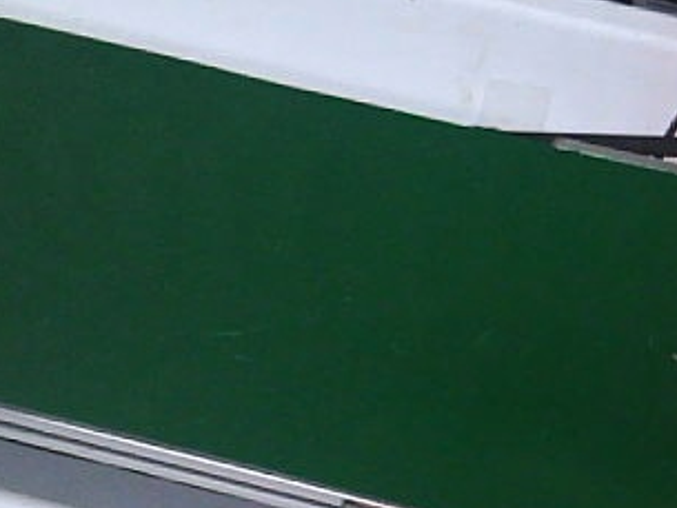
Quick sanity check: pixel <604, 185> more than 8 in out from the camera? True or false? True
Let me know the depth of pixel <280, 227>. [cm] Somewhere near 36.7 cm.
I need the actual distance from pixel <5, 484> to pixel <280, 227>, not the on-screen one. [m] Approximately 0.134 m.
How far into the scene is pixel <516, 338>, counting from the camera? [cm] 34.0 cm from the camera.
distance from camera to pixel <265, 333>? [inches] I'd say 13.5 in.
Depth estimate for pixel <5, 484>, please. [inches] 15.4 in.
